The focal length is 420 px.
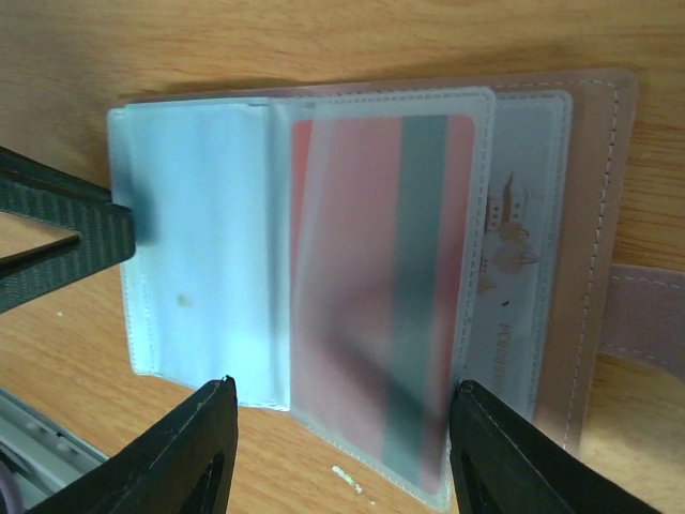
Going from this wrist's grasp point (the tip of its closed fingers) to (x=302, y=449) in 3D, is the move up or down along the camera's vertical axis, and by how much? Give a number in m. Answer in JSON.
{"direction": "down", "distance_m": 0.034}

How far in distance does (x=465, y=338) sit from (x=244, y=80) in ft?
0.319

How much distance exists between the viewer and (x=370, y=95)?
10.0cm

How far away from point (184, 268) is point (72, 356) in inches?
4.23

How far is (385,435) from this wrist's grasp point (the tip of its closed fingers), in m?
0.018

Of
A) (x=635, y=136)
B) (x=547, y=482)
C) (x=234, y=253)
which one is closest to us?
(x=547, y=482)

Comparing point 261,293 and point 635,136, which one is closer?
point 635,136

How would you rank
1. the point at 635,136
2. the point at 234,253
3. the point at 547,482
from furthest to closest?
the point at 234,253 → the point at 635,136 → the point at 547,482

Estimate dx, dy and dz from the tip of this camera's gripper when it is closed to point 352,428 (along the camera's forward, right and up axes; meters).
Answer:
(0.016, 0.003, -0.013)

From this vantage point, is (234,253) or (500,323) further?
(234,253)

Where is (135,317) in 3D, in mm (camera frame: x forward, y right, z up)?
(154, -75, -23)

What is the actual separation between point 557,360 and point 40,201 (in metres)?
0.146

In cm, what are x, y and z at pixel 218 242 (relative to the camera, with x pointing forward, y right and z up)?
(13.1, -3.8, 0.4)

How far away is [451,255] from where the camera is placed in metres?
0.091

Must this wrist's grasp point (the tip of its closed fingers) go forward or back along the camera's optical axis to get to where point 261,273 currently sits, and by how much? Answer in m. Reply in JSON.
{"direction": "forward", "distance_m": 0.033}

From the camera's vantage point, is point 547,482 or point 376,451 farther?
point 376,451

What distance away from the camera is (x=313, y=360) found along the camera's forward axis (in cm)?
11.8

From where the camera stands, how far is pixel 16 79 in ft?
0.576

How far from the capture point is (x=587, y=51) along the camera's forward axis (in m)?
0.088

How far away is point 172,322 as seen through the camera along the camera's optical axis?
147 mm

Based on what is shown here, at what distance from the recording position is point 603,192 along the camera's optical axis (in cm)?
9.2

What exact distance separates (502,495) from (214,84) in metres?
0.131

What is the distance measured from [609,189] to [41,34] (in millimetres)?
203

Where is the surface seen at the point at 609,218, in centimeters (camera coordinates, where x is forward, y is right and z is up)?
(9.3, 6.0, 0.8)

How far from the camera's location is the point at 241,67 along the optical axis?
0.415ft

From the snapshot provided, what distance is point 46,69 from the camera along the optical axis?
16.6 centimetres

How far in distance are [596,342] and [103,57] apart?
7.11 inches
